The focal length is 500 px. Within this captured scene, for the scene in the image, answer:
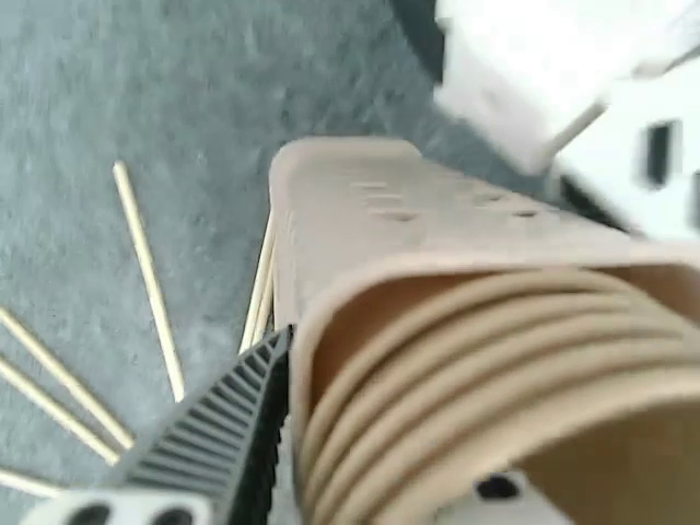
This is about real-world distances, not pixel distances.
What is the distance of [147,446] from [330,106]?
7.63 inches

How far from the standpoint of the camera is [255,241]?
0.26 m

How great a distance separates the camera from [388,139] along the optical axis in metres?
0.24

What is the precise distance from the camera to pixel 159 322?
0.913ft

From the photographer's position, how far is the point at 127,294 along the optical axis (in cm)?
27.9

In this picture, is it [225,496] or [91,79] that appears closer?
[225,496]

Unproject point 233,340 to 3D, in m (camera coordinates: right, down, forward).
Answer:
(-0.057, 0.046, 0.272)

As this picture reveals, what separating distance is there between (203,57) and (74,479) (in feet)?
0.84

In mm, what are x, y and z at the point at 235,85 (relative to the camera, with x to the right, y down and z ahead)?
(-51, -86, 250)

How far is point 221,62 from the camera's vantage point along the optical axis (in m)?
0.25

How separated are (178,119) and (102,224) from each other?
0.242 feet

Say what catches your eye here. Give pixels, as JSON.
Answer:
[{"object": "basket", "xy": [360, 208]}, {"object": "paper cups", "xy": [491, 360]}]

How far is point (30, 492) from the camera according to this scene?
0.31 meters

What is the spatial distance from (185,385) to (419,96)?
199 mm

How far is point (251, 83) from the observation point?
0.817 feet

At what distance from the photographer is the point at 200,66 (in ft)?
0.83
